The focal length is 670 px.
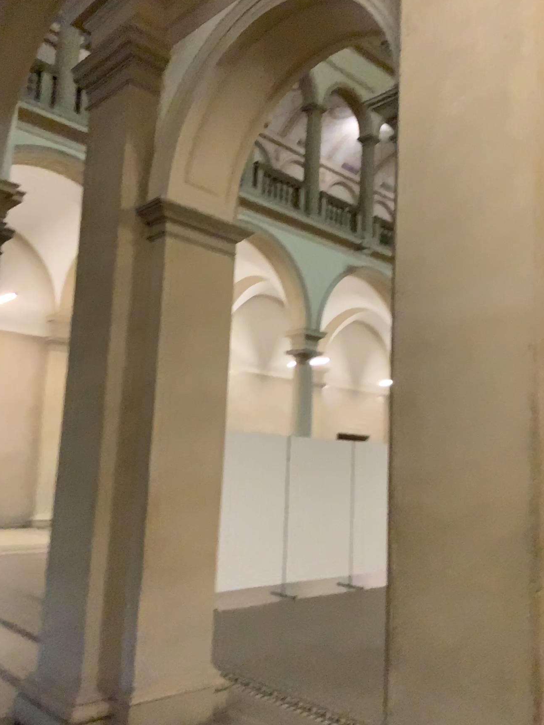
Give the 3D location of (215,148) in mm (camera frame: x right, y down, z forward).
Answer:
(-362, -1383, 4358)

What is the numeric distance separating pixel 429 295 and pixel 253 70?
7.96 ft

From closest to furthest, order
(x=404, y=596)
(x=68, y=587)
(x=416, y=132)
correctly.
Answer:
1. (x=404, y=596)
2. (x=416, y=132)
3. (x=68, y=587)

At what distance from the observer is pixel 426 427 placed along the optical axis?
2327 mm

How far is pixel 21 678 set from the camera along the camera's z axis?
411 cm

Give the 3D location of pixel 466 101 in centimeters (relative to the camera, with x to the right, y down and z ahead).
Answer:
(69, -93, 239)

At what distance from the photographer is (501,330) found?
2.18 metres

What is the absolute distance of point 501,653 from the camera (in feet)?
6.68

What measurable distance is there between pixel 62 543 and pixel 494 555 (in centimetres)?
271

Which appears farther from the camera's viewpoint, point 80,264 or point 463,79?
point 80,264

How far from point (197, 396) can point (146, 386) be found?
1.06 feet

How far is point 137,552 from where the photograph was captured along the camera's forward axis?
3926 mm

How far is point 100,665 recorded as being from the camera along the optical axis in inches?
151

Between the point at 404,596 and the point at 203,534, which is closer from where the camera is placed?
the point at 404,596

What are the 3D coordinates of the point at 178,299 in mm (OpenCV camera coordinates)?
(-590, -400, 4243)

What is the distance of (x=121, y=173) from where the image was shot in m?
4.27

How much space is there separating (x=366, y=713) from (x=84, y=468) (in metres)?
2.35

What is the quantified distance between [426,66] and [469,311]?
1.00m

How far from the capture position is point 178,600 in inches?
159

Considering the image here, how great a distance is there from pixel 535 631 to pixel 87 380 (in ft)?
9.57

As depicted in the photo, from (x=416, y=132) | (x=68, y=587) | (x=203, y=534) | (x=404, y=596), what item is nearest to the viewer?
(x=404, y=596)

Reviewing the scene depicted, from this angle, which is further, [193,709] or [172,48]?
[172,48]

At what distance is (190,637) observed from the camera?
13.4ft
